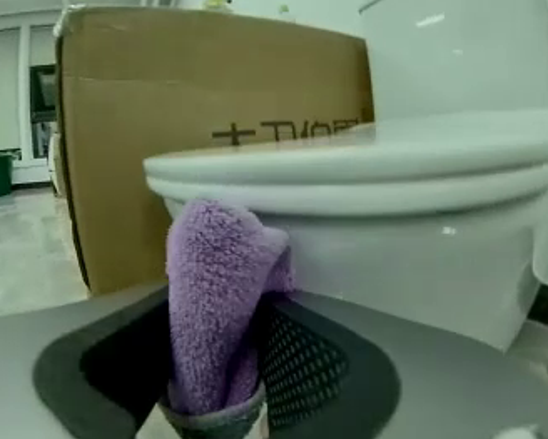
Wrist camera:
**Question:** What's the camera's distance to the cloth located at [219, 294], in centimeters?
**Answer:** 8.6 cm, roughly.

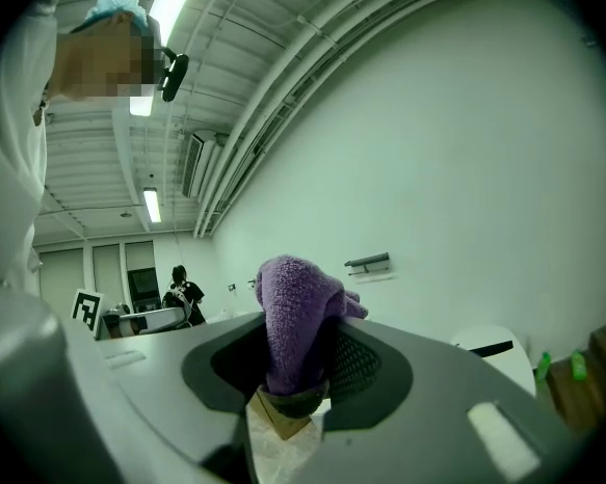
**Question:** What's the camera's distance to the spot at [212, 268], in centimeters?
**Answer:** 377.7 cm, roughly.

